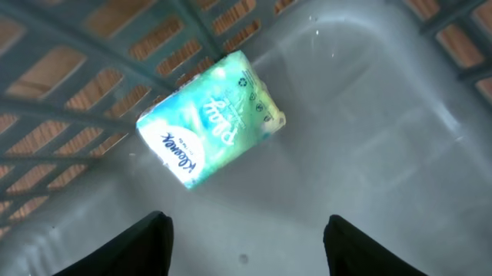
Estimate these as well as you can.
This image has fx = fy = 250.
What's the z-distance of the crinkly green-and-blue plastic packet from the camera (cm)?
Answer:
14.1
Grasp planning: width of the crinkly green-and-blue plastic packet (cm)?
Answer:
5.0
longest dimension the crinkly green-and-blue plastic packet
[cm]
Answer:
7.3
